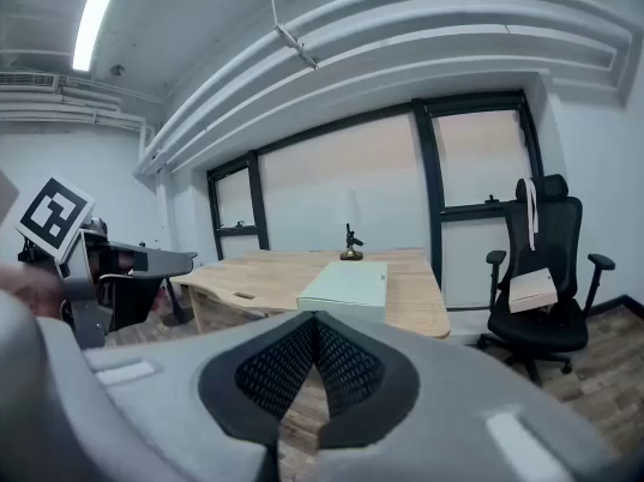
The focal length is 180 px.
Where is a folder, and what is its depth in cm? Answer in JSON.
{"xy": [347, 281], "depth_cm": 56.0}
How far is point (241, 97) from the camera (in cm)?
114.7
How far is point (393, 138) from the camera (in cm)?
127.1
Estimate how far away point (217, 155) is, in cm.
175.5
